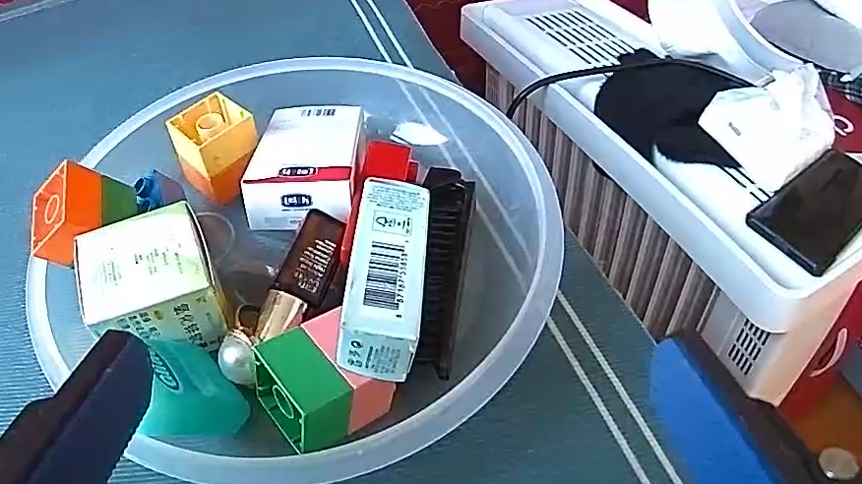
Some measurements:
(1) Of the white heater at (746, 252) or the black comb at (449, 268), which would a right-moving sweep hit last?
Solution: The white heater
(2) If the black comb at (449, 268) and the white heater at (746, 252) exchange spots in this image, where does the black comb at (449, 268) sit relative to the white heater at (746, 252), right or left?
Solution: Right
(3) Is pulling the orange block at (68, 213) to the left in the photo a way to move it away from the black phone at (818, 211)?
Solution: Yes
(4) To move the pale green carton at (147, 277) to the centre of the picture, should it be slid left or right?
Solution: Right
